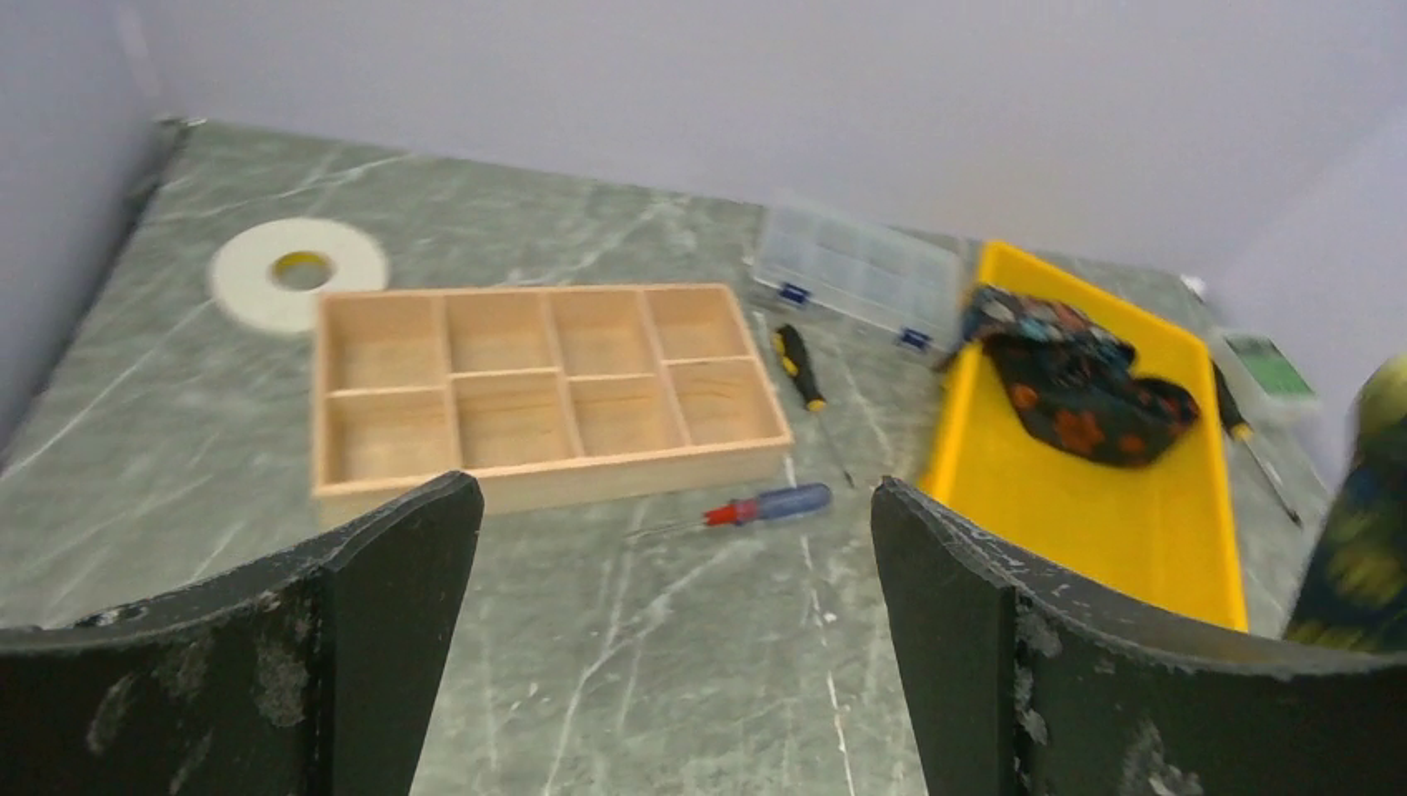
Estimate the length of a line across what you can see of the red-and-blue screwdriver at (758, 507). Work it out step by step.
Actual span ~ 14.8 cm
Edges: (638, 531), (830, 494)
Apparent span = sqrt((830 - 638)**2 + (531 - 494)**2) = 196 px
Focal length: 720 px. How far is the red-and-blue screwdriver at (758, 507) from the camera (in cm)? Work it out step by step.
Distance from the camera = focal length * actual span / apparent span = 720 * 14.8 / 196 = 54.4 cm
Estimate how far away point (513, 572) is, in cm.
46.0
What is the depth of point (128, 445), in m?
0.444
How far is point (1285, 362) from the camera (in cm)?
77.6
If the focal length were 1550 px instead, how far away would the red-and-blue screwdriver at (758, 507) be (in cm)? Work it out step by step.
Distance from the camera = focal length * actual span / apparent span = 1550 * 14.8 / 196 = 117.0 cm
